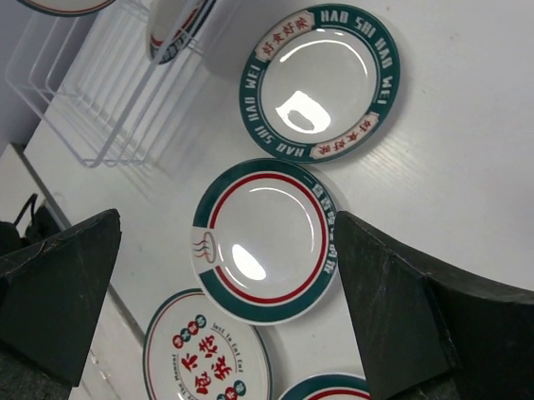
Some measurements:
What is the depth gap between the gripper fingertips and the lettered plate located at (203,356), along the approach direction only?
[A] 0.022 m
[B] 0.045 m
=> [B]
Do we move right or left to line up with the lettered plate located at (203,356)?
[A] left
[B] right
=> [A]
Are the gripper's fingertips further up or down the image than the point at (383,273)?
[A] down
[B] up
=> [B]
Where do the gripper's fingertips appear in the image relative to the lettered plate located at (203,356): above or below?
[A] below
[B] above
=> [B]
